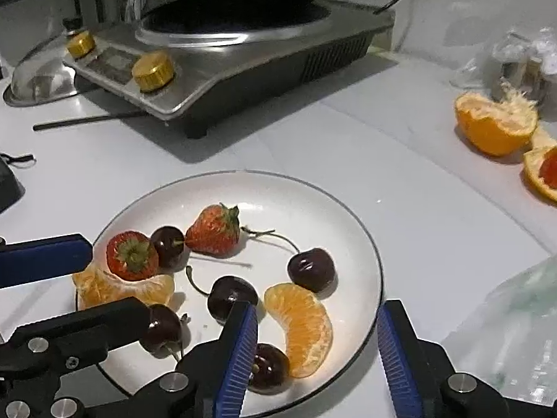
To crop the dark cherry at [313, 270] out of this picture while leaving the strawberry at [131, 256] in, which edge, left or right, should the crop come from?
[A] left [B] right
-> B
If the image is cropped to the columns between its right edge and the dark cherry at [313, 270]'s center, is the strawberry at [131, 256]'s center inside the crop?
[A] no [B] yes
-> A
